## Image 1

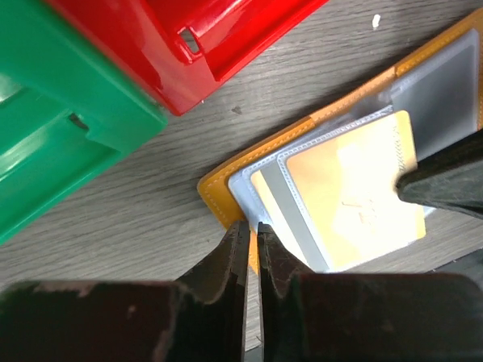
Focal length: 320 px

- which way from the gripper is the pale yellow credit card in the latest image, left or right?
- right
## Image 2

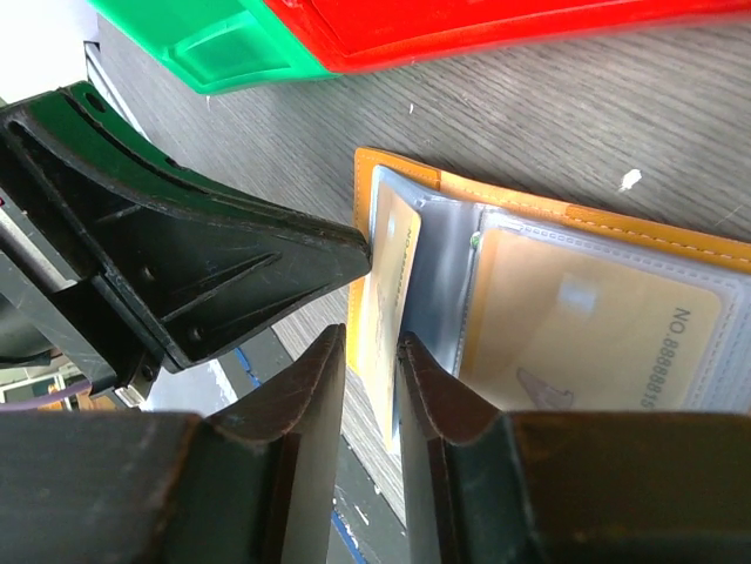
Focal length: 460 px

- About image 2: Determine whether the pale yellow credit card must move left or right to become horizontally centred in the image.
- left
